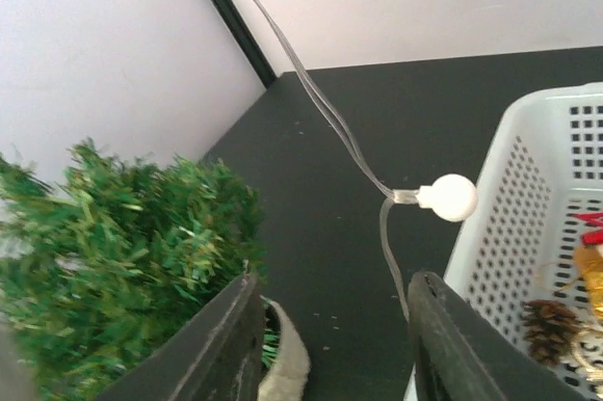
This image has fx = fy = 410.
Operator: In the camera image, which side of the pine cone, left or right, is the one nearer the gripper?
(A) right
(B) left
Robot: (B) left
Operator: To separate the pine cone from the gripper, is it good advice to move the pine cone toward the camera image's right?
(A) no
(B) yes
Robot: (B) yes
